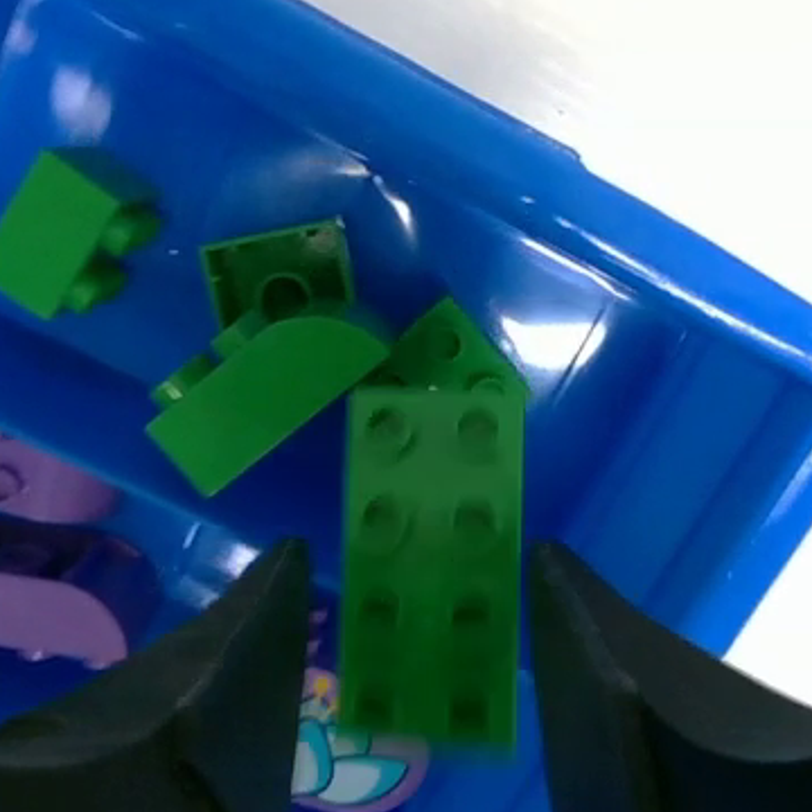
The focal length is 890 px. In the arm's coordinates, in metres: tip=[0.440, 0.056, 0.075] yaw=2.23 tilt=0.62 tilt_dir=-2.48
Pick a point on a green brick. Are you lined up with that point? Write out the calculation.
Green brick: at (434, 456)
Spot straight below the gripper: (417, 550)
Offset right in the picture ≈ 0.002 m
Offset up in the picture ≈ 0.015 m
Picture right, in the arm's axes = (cos(yaw), sin(yaw)) = (cos(2.23), sin(2.23)) = (-0.612, 0.790)
Picture up, in the arm's axes = (-sin(yaw), cos(yaw)) = (-0.790, -0.612)
Move = offset right · picture right + offset up · picture up = 0.002 · (-0.612, 0.790) + 0.015 · (-0.790, -0.612) = (-0.013, -0.008) m
Target = tip + move = (0.440, 0.056) + (-0.013, -0.008) = (0.427, 0.048) m
Distance to move = √((-0.013)² + (-0.008)²) = 0.015 m
Lined up (within 0.02 m)? 0.015 < 0.02, so yes
